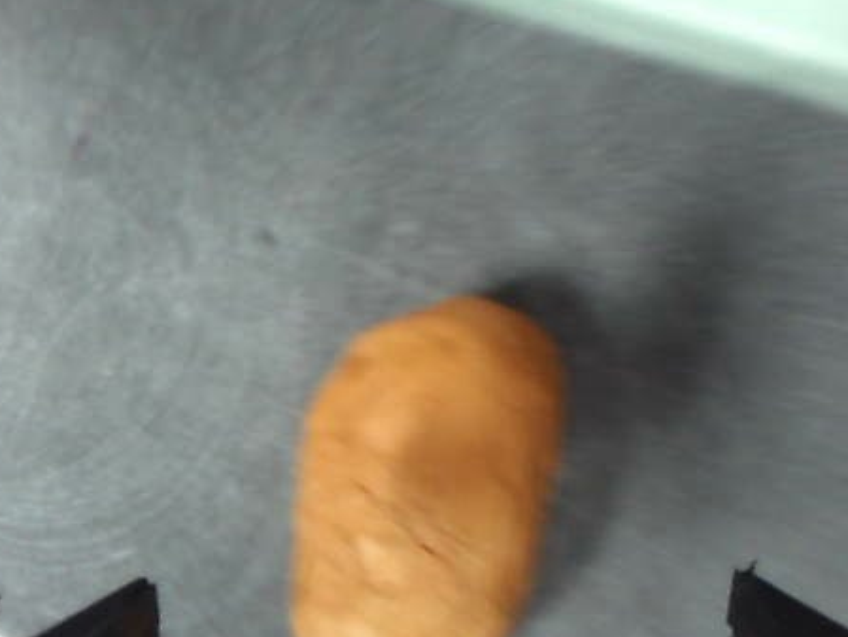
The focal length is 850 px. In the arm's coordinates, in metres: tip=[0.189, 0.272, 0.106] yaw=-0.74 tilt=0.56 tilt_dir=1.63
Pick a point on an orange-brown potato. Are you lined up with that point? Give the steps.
Orange-brown potato: pixel (422, 501)
Spot straight below the gripper: (541, 554)
Gap right in the picture ≈ -0.021 m
Gap up in the picture ≈ 0.011 m
Picture right, in the arm's axes = (cos(yaw), sin(yaw)) = (cos(-0.74), sin(-0.74)) = (0.738, -0.674)
Picture up, in the arm's axes = (-sin(yaw), cos(yaw)) = (0.674, 0.738)
Move = gap right × picture right + gap up × picture up = -0.021 × (0.738, -0.674) + 0.011 × (0.674, 0.738) = (-0.008, 0.022) m
Goal = tip + move = (0.189, 0.272) + (-0.008, 0.022) = (0.181, 0.294) m
Distance to move = √((-0.008)² + 0.022²) = 0.023 m
Lined up (within 0.02 m)? 0.023 ≥ 0.02, so no
